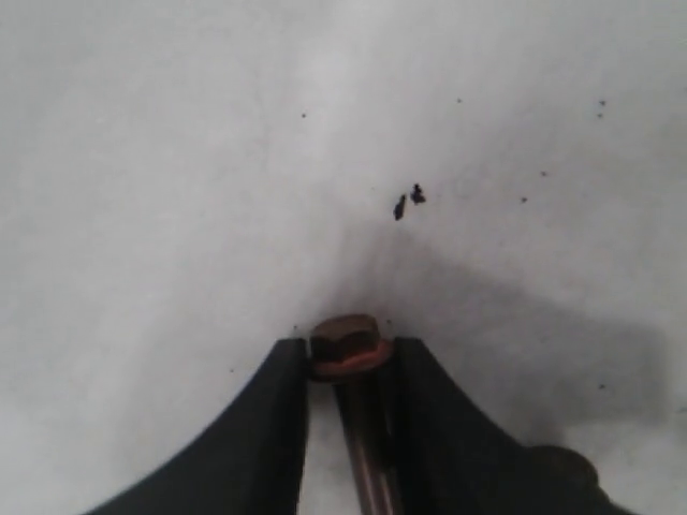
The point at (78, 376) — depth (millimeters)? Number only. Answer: 129
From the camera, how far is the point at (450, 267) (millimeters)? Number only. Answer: 121
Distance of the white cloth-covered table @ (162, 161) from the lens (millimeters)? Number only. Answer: 124
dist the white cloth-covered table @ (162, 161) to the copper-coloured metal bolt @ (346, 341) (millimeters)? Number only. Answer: 60
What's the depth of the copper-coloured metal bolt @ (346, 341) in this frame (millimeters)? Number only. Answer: 110
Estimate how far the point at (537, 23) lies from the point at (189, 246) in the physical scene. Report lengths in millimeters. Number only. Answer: 93
